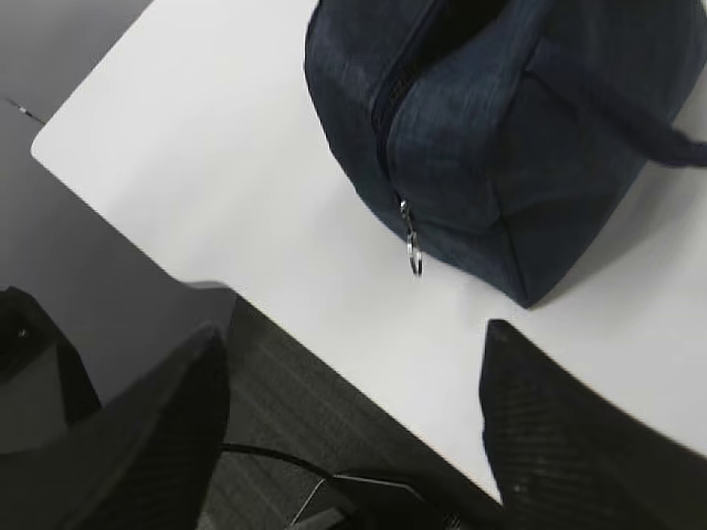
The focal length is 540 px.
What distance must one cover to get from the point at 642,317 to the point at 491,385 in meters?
0.241

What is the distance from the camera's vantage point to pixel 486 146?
0.212 meters

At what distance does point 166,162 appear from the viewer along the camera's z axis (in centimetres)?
57.7

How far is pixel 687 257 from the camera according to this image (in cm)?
31.1

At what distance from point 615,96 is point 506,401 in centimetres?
15.6

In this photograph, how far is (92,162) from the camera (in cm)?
64.3

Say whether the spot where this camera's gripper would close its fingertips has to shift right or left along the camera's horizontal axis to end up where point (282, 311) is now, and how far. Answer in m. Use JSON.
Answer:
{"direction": "left", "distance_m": 0.057}

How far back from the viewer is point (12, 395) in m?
0.445

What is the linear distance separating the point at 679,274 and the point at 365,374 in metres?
0.201

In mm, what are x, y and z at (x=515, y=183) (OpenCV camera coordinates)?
(69, -27, 234)

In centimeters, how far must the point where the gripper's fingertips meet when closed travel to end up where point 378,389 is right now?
25.0

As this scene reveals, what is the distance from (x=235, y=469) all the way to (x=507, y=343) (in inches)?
48.18

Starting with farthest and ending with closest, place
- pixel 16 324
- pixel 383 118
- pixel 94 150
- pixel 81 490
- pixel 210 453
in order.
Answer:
pixel 94 150 > pixel 16 324 > pixel 383 118 > pixel 210 453 > pixel 81 490

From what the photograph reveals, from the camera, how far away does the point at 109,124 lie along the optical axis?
0.663 m

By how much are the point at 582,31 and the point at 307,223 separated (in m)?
0.279

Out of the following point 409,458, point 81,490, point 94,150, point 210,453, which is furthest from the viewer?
point 409,458

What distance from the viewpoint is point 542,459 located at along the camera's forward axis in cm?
8.4

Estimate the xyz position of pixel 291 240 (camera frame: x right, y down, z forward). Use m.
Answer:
(-0.054, -0.004, 0.452)

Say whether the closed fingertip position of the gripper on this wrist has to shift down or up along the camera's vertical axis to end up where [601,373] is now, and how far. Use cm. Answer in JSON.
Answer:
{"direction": "down", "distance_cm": 4.6}

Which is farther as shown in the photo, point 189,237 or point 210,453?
point 189,237

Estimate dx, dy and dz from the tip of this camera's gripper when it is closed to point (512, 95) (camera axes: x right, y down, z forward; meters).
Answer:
(0.059, -0.081, 0.082)

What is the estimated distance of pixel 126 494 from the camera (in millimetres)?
70

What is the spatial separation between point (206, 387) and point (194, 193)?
45.6cm

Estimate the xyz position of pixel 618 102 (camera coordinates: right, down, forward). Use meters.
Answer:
(0.100, -0.055, 0.209)

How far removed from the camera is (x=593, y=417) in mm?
80

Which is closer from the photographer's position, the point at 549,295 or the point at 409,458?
the point at 549,295

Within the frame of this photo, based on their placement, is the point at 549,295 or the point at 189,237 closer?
the point at 549,295
